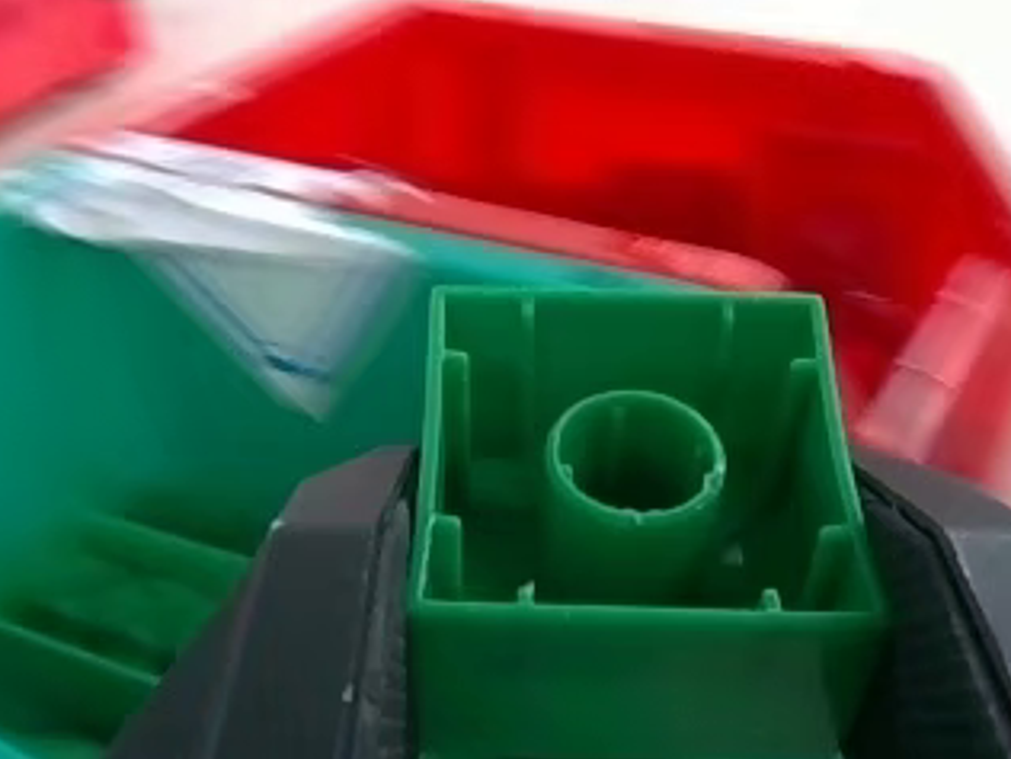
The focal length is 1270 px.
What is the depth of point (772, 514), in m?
0.101
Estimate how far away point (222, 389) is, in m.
0.236
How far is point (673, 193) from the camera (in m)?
0.323
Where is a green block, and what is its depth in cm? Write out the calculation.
Position in the image: (644, 581)
Edges: (644, 756), (651, 295)
Size in pixels = √((651 − 644)² + (756 − 295)²) = 461 px
Actual size ≈ 3.6 cm
Depth = focal length × actual size / size in pixels = 1270 × 3.6 / 461 = 9.9 cm
